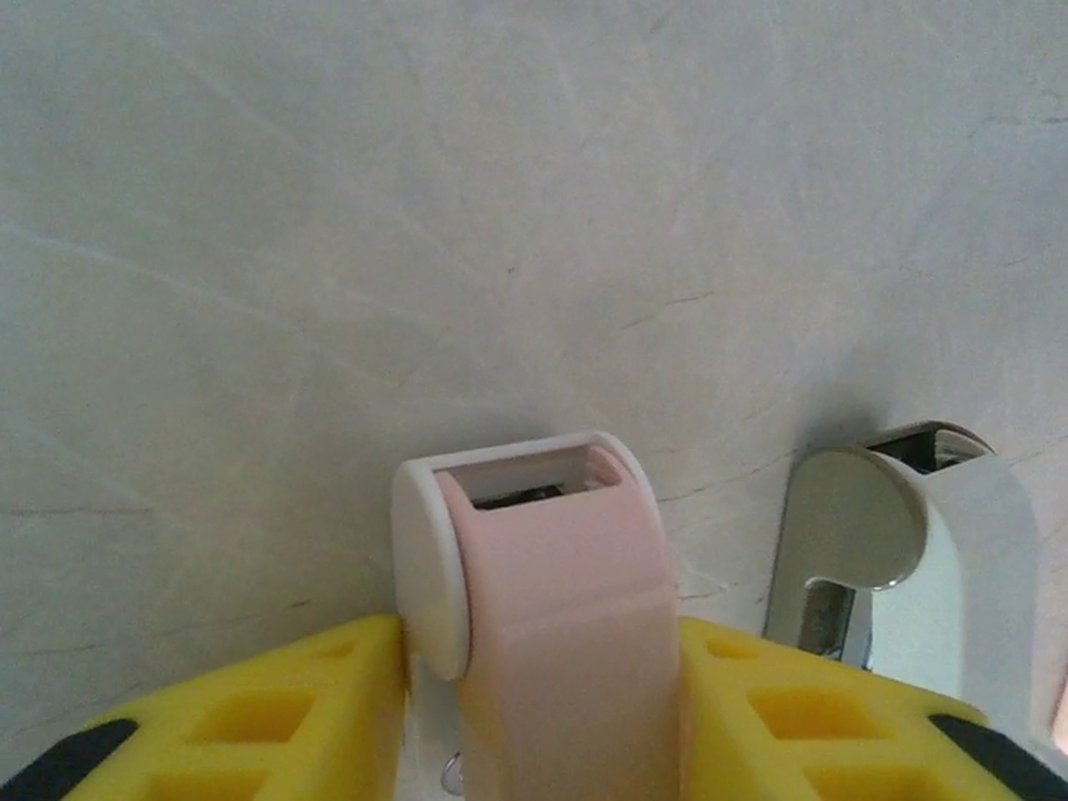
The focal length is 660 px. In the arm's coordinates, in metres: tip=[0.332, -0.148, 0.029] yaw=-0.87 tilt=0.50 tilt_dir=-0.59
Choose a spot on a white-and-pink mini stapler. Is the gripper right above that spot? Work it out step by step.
White-and-pink mini stapler: at (551, 568)
Spot straight below the gripper: (530, 650)
Error right in the picture ~ -0.005 m (as if seen from straight overhead; perspective puts the point's pixel right of the landing spot)
Error up in the picture ~ 0.022 m
Picture right, in the arm's axes = (cos(yaw), sin(yaw)) = (cos(-0.87), sin(-0.87)) = (0.645, -0.764)
Picture up, in the arm's axes = (-sin(yaw), cos(yaw)) = (0.764, 0.645)
Move = error right * picture right + error up * picture up = -0.005 * (0.645, -0.764) + 0.022 * (0.764, 0.645) = (0.014, 0.018) m
Goal = tip + move = (0.332, -0.148) + (0.014, 0.018) = (0.346, -0.130) m
Length of the move = sqrt(0.014**2 + 0.018**2) = 0.023 m
Lined up (within 0.02 m)? 0.023 >= 0.02, so no
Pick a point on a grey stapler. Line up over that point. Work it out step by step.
Grey stapler: at (901, 549)
Spot straight below the gripper: (530, 650)
Error right in the picture ~ 0.060 m
Error up in the picture ~ 0.007 m
Picture right, in the arm's axes = (cos(yaw), sin(yaw)) = (cos(-0.87), sin(-0.87)) = (0.645, -0.764)
Picture up, in the arm's axes = (-sin(yaw), cos(yaw)) = (0.764, 0.645)
Move = error right * picture right + error up * picture up = 0.060 * (0.645, -0.764) + 0.007 * (0.764, 0.645) = (0.044, -0.041) m
Goal = tip + move = (0.332, -0.148) + (0.044, -0.041) = (0.376, -0.189) m
Length of the move = sqrt(0.044**2 + (-0.041)**2) = 0.060 m
Lined up before moving (within 0.02 m)? 0.060 >= 0.02, so no
